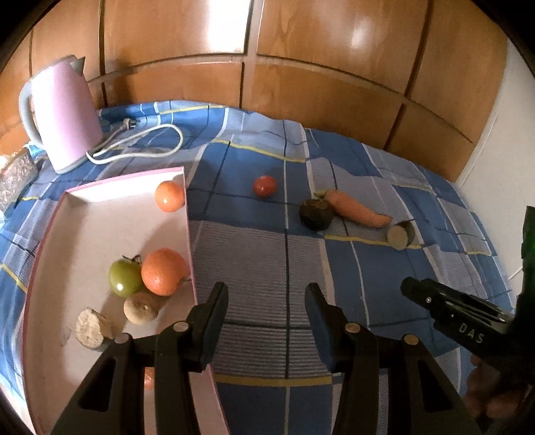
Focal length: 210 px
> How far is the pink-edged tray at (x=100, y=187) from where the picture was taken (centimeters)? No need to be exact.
Approx. 20cm.
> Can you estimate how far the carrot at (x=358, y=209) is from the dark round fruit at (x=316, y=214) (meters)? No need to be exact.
Approx. 0.06m.
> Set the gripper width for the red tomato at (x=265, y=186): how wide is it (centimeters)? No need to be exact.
Approx. 3cm.
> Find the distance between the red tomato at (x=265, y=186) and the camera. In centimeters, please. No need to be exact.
Approx. 25cm.
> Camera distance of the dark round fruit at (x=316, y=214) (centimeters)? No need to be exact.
Approx. 23cm.
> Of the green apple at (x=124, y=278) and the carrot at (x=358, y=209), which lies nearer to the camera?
The green apple.
